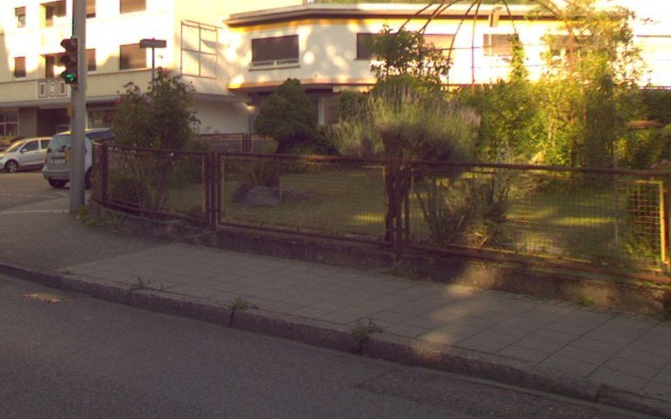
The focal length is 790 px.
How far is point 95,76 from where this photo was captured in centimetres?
3856

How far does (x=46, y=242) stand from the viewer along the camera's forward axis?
10597mm

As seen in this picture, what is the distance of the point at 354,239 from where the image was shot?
8.72m

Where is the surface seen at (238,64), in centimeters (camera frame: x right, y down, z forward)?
(-497, -722, 3957)

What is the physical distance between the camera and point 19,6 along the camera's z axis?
135 feet

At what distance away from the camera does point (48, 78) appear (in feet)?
136

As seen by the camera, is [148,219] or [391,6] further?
[391,6]

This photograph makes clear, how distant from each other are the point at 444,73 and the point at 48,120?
3097 centimetres

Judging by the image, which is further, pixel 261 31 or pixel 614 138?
pixel 261 31

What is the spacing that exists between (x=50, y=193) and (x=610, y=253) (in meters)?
15.2

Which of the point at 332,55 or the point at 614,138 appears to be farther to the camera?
the point at 332,55

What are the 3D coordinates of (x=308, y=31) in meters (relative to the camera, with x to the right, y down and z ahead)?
(-1.33, -8.33, 37.51)

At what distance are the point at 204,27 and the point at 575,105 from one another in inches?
1052

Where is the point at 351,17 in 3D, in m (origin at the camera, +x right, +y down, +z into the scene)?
(0.76, -8.99, 37.83)

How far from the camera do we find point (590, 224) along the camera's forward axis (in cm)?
986

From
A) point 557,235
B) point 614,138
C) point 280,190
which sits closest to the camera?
point 557,235

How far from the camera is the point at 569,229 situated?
9366 mm

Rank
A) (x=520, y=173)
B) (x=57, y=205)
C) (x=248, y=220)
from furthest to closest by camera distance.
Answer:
(x=57, y=205)
(x=248, y=220)
(x=520, y=173)

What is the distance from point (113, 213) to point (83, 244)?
3.80 ft

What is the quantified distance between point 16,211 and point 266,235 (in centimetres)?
785

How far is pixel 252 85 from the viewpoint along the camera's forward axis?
3925 centimetres

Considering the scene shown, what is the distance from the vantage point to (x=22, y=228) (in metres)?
11.9

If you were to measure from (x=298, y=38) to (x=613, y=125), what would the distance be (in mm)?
24579
